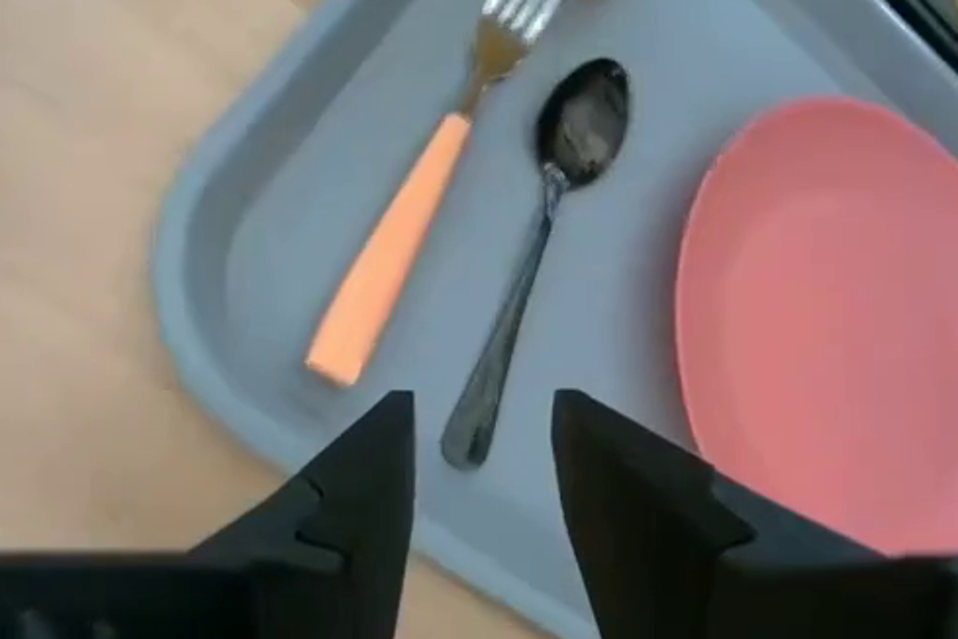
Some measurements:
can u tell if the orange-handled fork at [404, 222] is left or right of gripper Going by the photo, left.
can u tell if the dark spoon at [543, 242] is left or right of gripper Going by the photo, right.
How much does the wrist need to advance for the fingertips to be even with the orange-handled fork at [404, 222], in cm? Estimated 12.8 centimeters.
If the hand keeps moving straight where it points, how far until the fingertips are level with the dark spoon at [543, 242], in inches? The dark spoon at [543, 242] is 6.0 inches ahead.
